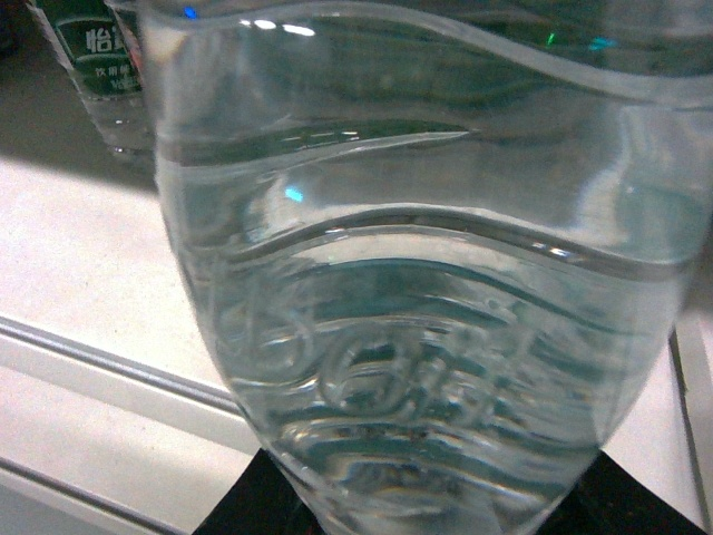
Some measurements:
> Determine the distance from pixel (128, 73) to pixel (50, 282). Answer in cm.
12.7 centimeters
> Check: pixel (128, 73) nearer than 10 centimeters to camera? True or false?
false
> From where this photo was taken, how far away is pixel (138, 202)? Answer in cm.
29.1 centimeters
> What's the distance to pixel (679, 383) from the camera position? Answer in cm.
21.1 centimeters
